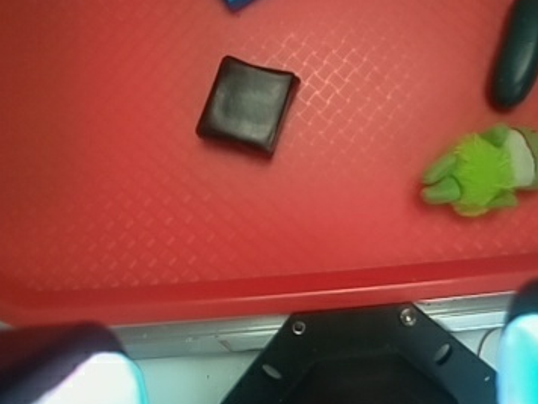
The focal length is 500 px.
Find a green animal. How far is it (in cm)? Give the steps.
Pixel: (488, 171)
Edges: (472, 133), (500, 208)
Size in pixels = sqrt((500 - 472)^2 + (208 - 133)^2) = 80 px
Physical size ≈ 4.2 cm
Depth = focal length * physical size / size in pixels = 500 * 4.2 / 80 = 26.2 cm
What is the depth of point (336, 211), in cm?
28.6
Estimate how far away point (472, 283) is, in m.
0.271
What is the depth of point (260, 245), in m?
0.284
